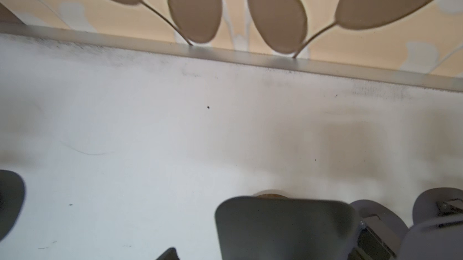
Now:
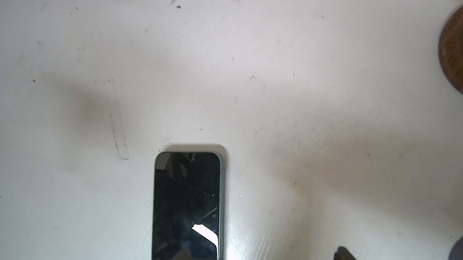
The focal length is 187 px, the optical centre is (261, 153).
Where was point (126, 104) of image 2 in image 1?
out of view
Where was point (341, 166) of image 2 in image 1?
out of view
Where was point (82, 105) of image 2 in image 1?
out of view
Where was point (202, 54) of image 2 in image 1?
out of view
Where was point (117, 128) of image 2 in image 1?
out of view
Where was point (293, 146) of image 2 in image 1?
out of view
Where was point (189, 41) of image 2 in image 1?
out of view
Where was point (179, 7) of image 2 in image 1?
out of view
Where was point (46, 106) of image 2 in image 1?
out of view
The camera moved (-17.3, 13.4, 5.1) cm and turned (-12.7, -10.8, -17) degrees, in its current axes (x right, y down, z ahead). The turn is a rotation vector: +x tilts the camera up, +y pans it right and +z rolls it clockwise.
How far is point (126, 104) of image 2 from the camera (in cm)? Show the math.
In image 1: out of view, so can't triangulate
Estimated depth ~ 20.7 cm
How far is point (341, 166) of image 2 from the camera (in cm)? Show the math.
In image 1: out of view, so can't triangulate
Estimated depth ~ 17.0 cm
